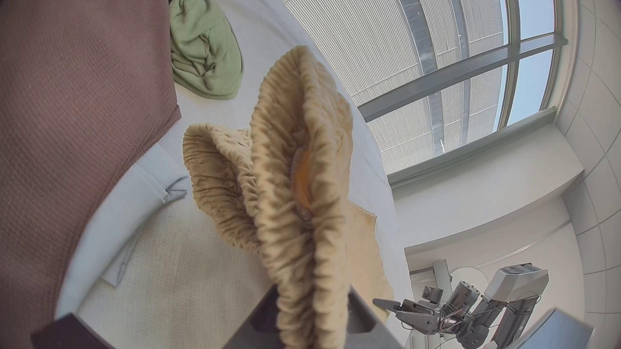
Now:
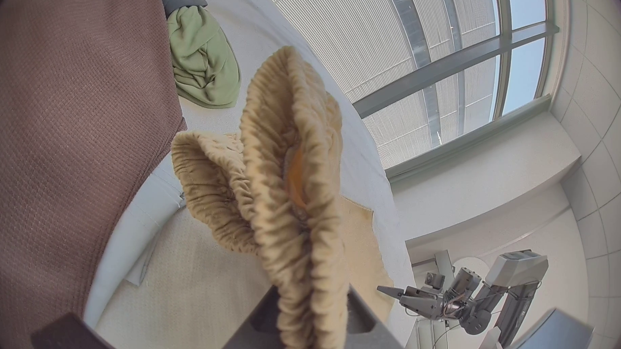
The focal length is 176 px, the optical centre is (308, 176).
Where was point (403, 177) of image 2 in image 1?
[403, 184]
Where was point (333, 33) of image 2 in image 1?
[341, 35]
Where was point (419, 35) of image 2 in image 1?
[427, 42]
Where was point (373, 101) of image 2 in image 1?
[377, 106]
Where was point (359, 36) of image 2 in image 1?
[367, 39]
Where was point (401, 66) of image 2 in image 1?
[408, 72]
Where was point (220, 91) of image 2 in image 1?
[220, 80]
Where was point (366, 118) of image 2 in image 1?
[370, 122]
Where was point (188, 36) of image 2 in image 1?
[190, 21]
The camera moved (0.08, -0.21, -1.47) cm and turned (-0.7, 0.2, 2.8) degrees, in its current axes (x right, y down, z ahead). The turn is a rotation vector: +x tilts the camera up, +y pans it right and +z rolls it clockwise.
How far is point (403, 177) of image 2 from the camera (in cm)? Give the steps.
Same point in image 1: (403, 184)
Lens distortion: too large to triangulate
Estimated depth: about 195.9 cm
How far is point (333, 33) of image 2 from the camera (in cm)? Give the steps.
Same point in image 1: (341, 35)
Lens distortion: too large to triangulate
Estimated depth: about 95.4 cm
